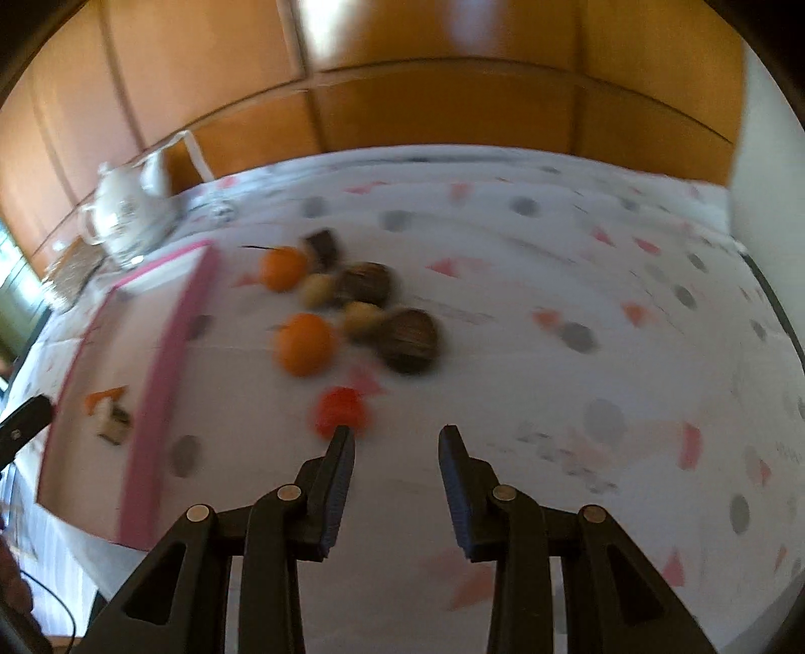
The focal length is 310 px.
The dark brown fruit located at (409,346) has a width of 3.7 cm.
Measured from the camera, the closer of the dark brown fruit located at (409,346) and the pink-rimmed tray is the dark brown fruit.
The vector from the dark brown fruit located at (409,346) to the white floral kettle located at (146,214) has a length of 48.3 cm.
